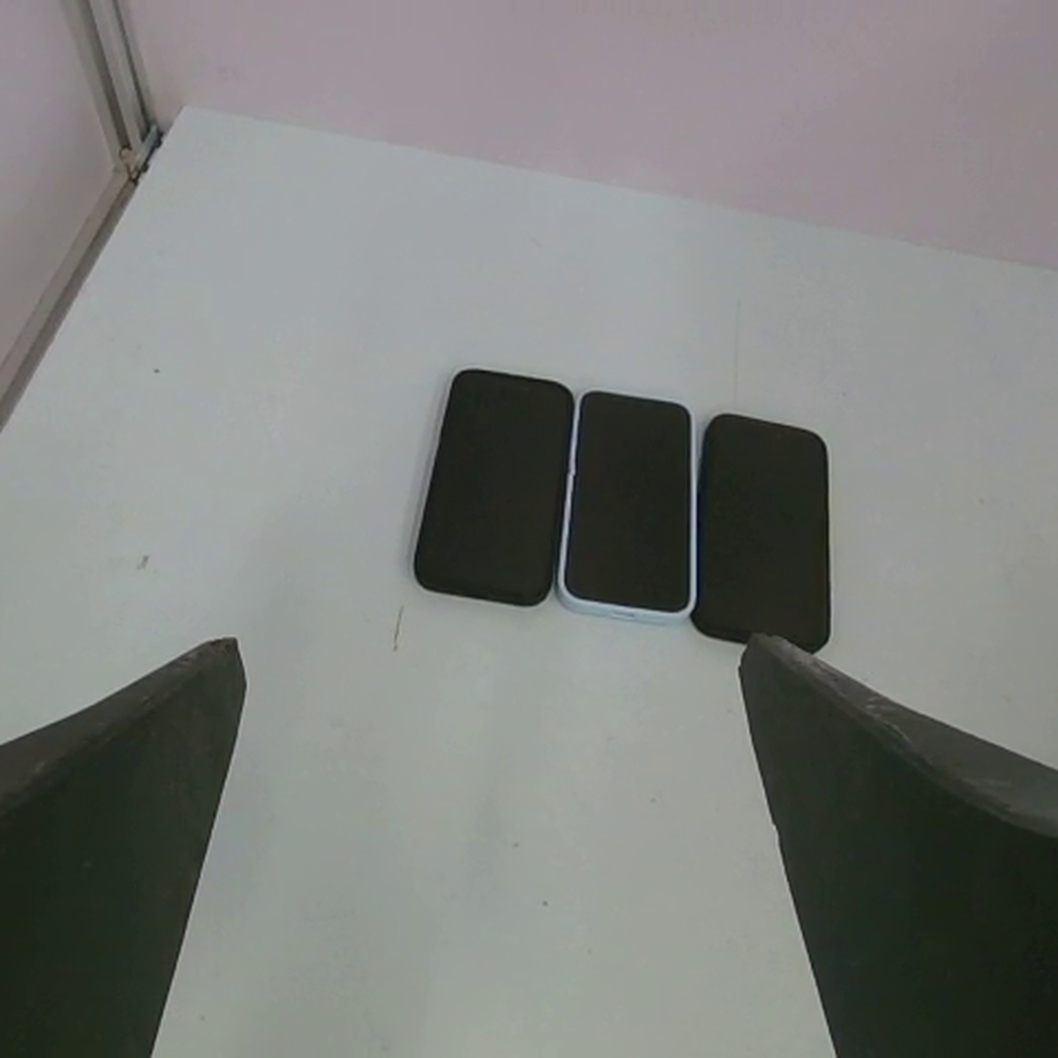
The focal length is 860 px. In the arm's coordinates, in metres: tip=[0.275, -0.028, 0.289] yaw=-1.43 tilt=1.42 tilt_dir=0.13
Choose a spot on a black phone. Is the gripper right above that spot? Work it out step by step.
Black phone: at (765, 549)
Spot straight below the gripper: (433, 892)
Gap right in the picture ~ 0.182 m
Gap up in the picture ~ 0.183 m
Picture right, in the arm's axes = (cos(yaw), sin(yaw)) = (cos(-1.43), sin(-1.43)) = (0.140, -0.990)
Picture up, in the arm's axes = (-sin(yaw), cos(yaw)) = (0.990, 0.140)
Move = gap right * picture right + gap up * picture up = 0.182 * (0.140, -0.990) + 0.183 * (0.990, 0.140) = (0.207, -0.155) m
Target = tip + move = (0.275, -0.028) + (0.207, -0.155) = (0.482, -0.183) m
Distance to move = sqrt(0.207**2 + (-0.155)**2) = 0.259 m
Lined up (within 0.02 m)? 0.259 >= 0.02, so no
